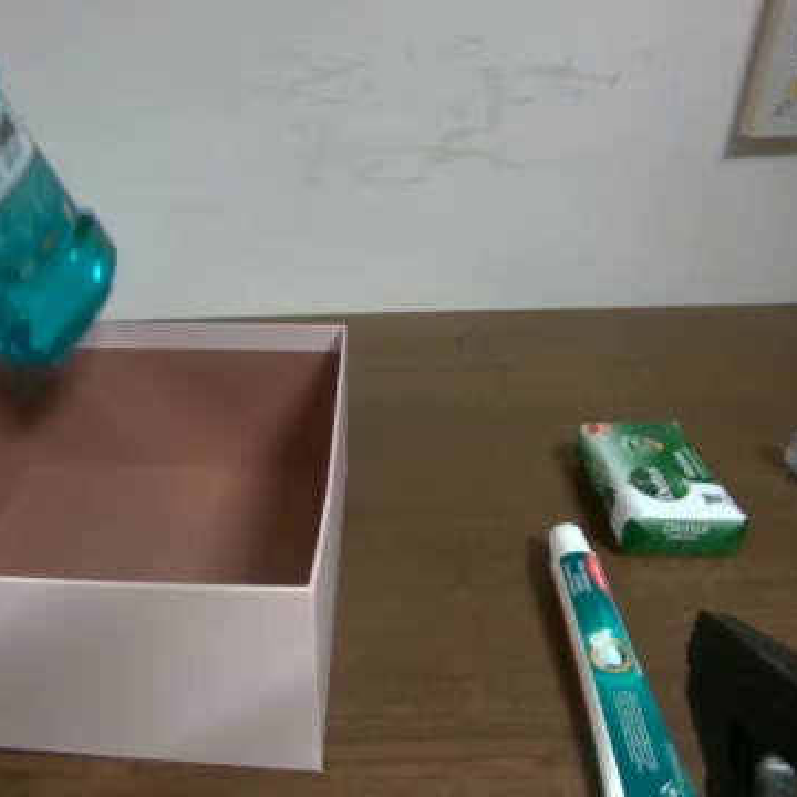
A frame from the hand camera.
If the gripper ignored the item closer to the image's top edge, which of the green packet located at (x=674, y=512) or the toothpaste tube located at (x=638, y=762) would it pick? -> the toothpaste tube
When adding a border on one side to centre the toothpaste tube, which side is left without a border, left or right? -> left
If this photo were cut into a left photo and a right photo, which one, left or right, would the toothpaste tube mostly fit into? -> right
